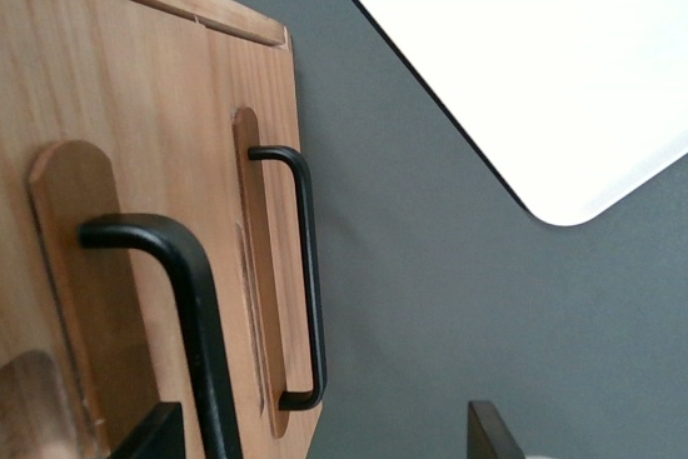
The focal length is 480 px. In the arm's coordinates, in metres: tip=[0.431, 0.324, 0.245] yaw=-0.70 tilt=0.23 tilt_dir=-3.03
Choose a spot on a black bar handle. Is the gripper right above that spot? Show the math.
Black bar handle: pixel (293, 400)
Going straight down, the gripper lands at: (389, 217)
Gap right in the image ≈ -0.053 m
Gap up in the image ≈ -0.093 m
Image right, in the arm's axes = (cos(yaw), sin(yaw)) = (cos(-0.70), sin(-0.70)) = (0.765, -0.644)
Image up, in the arm's axes = (-sin(yaw), cos(yaw)) = (0.644, 0.765)
Move = gap right × image right + gap up × image up = -0.053 × (0.765, -0.644) + (-0.093) × (0.644, 0.765) = (-0.100, -0.037) m
New position = tip + move = (0.431, 0.324) + (-0.100, -0.037) = (0.331, 0.287) m
Distance to move = √((-0.100)² + (-0.037)²) = 0.107 m
Lined up (within 0.02 m)? 0.107 ≥ 0.02, so no
